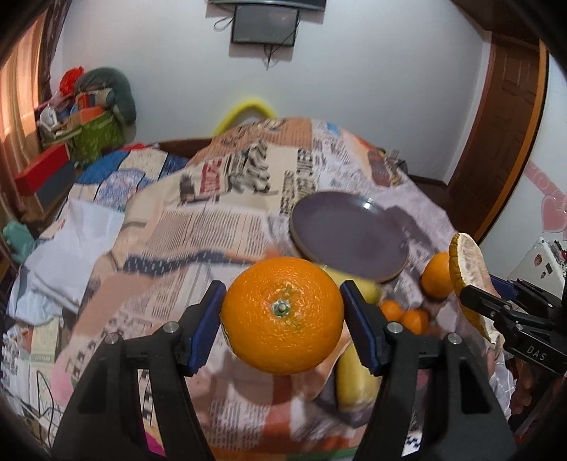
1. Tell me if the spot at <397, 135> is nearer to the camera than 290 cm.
yes
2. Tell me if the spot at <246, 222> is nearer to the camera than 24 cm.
no
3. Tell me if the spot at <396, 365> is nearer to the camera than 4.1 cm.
no
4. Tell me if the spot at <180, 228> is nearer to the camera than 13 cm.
no
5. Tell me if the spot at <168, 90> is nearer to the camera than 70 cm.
no
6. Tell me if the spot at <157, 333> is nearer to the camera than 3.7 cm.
no
